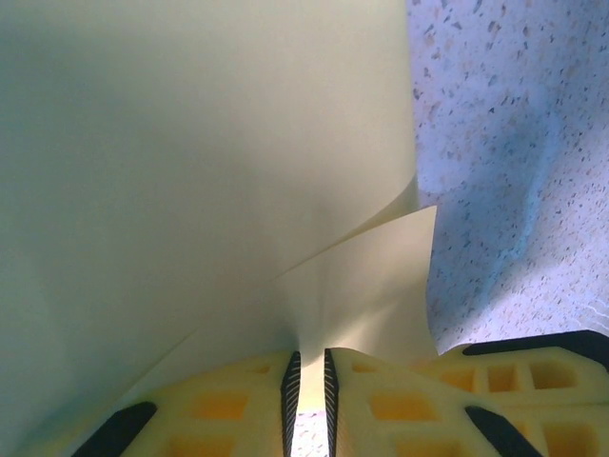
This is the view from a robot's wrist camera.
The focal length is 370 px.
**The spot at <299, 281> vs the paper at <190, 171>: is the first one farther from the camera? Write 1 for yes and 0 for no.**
1

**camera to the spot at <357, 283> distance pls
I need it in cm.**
9.4 cm

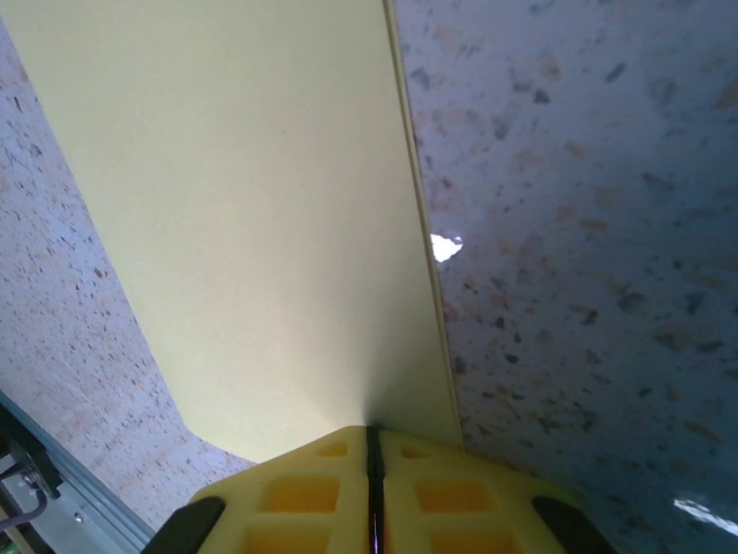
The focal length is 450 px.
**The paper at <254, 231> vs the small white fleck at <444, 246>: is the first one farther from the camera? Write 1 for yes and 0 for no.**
1

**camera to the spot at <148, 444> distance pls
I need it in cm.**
18.7 cm

